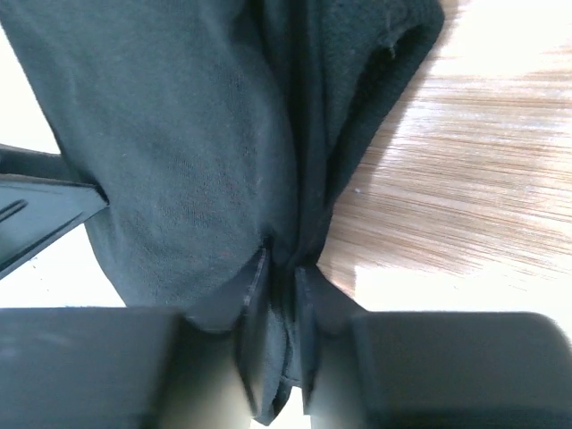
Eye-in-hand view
Pixel (203, 256) sits 0.162 m from the camera.
In this image, the depth of pixel (205, 63) is roughly 0.116 m.
Of pixel (549, 151) and pixel (308, 156), nearest the camera position is pixel (549, 151).
The Euclidean distance from pixel (549, 151) to pixel (445, 137) measures 0.024 m.
Between pixel (203, 256) and pixel (308, 156), the distance is 0.079 m.
